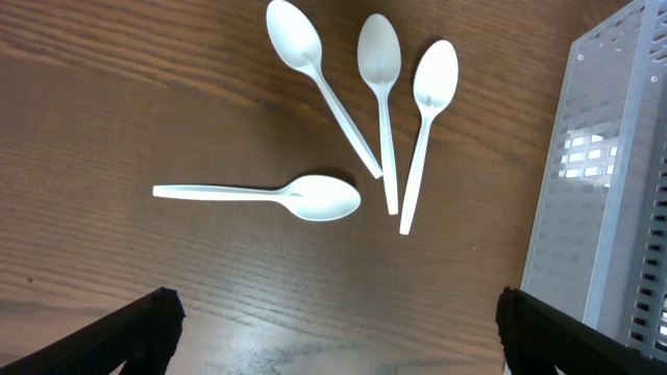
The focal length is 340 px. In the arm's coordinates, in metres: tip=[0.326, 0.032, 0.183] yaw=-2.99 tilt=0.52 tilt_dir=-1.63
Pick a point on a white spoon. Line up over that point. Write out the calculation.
White spoon: at (320, 198)
Where the gripper would land: (308, 238)
Offset right in the picture: about 0.010 m
Offset up in the picture: about 0.035 m
Picture right, in the arm's axes = (cos(yaw), sin(yaw)) = (cos(-2.99), sin(-2.99)) = (-0.989, -0.151)
Picture up, in the arm's axes = (-sin(yaw), cos(yaw)) = (0.151, -0.989)
Move = offset right * picture right + offset up * picture up = 0.010 * (-0.989, -0.151) + 0.035 * (0.151, -0.989) = (-0.005, -0.036) m
Goal = tip + move = (0.326, 0.032) + (-0.005, -0.036) = (0.321, -0.004) m
Length of the move = sqrt((-0.005)^2 + (-0.036)^2) = 0.036 m
Lined up already (within 0.02 m)? 0.036 >= 0.02, so no
